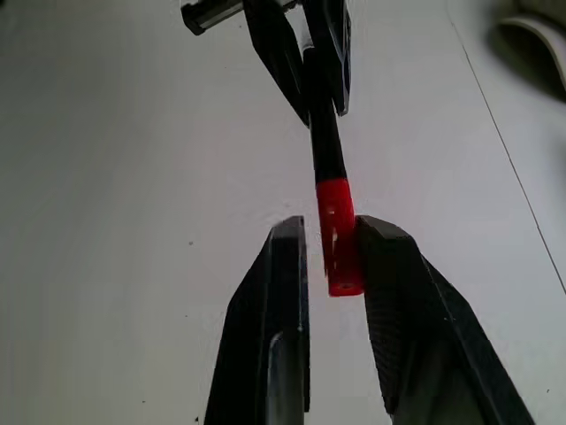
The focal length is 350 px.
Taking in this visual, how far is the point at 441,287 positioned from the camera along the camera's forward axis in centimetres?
6.8

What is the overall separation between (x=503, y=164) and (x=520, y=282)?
4.09 inches

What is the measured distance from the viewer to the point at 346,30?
0.122 meters

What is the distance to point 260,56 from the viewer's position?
124 mm

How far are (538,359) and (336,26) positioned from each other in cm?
20.2

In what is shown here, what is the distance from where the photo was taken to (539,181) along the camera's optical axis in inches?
10.59

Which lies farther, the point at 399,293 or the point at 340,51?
the point at 340,51

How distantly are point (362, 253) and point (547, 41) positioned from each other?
0.301m

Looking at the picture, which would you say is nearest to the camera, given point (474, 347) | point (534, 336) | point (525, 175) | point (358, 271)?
point (474, 347)

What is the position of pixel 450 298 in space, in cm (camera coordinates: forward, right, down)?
(6.6, 3.3, 1.7)

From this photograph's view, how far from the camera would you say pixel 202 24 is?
15.4 centimetres

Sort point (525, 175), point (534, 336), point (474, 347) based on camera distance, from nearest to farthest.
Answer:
point (474, 347)
point (534, 336)
point (525, 175)

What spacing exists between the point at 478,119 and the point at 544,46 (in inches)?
5.53

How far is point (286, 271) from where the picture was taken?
7.1 cm

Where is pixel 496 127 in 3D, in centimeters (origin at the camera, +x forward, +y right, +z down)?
(29.2, 18.4, -7.1)

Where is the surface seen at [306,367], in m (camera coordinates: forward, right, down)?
(0.067, 0.005, 0.030)

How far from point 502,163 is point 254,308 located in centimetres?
28.1

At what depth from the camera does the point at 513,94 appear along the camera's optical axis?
313 millimetres

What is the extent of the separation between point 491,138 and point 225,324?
0.299m

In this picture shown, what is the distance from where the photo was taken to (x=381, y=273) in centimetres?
7.7

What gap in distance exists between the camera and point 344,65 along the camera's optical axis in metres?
0.116

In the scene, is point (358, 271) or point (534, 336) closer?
point (358, 271)

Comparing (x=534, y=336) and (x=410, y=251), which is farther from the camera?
(x=534, y=336)
